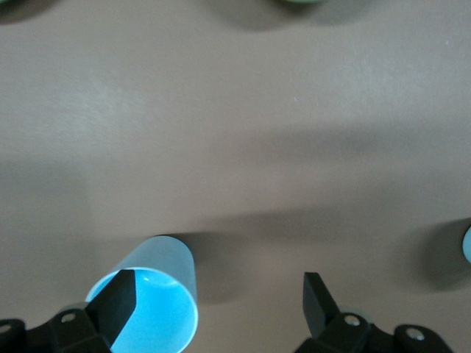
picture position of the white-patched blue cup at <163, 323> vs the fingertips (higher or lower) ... Lower
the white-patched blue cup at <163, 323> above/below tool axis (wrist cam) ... Down: 6.3 cm
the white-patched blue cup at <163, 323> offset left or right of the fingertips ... Left: 5.2 cm
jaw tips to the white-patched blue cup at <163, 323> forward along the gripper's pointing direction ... 6.5 cm
